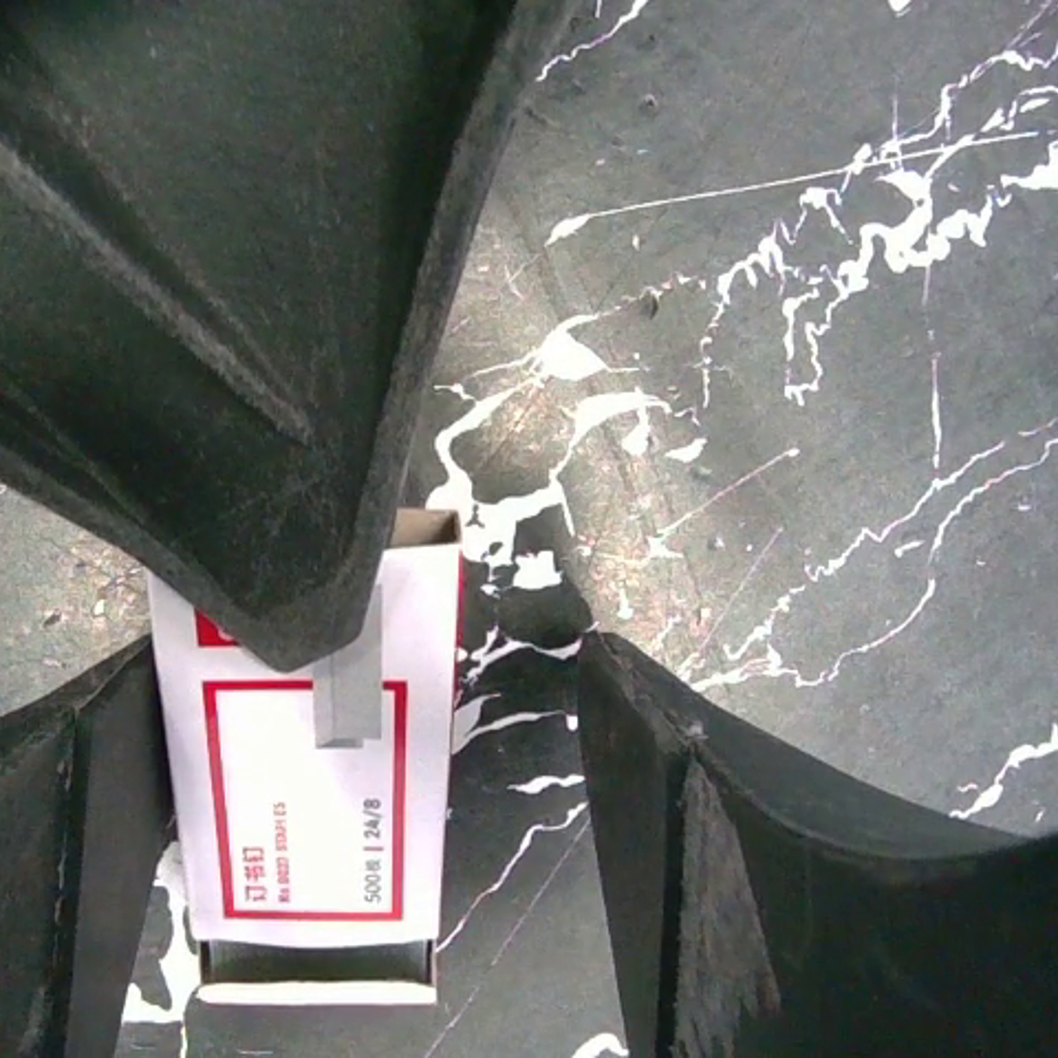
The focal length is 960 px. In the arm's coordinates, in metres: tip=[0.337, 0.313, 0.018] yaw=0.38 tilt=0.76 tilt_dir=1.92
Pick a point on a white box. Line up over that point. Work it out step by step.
White box: at (314, 821)
Spot straight below the gripper: (379, 651)
Gap right in the picture ≈ -0.009 m
Gap up in the picture ≈ -0.021 m
Picture right, in the arm's axes = (cos(yaw), sin(yaw)) = (cos(0.38), sin(0.38)) = (0.929, 0.371)
Picture up, in the arm's axes = (-sin(yaw), cos(yaw)) = (-0.371, 0.929)
Move = gap right * picture right + gap up * picture up = -0.009 * (0.929, 0.371) + (-0.021) * (-0.371, 0.929) = (-0.001, -0.023) m
Target = tip + move = (0.337, 0.313) + (-0.001, -0.023) = (0.336, 0.290) m
Distance to move = sqrt((-0.001)^2 + (-0.023)^2) = 0.023 m
Lined up already (within 0.02 m)? 0.023 >= 0.02, so no
